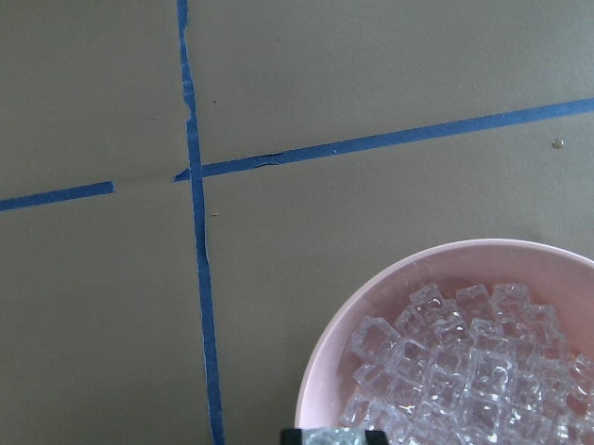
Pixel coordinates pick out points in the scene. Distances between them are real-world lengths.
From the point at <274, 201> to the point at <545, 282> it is 7.6 in.
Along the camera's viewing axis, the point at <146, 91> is 14.8 in out.
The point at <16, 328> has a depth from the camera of 14.2 in.
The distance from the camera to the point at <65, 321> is 14.0 in.
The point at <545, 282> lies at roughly 9.7 in from the camera.
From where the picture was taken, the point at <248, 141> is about 14.0 in away.
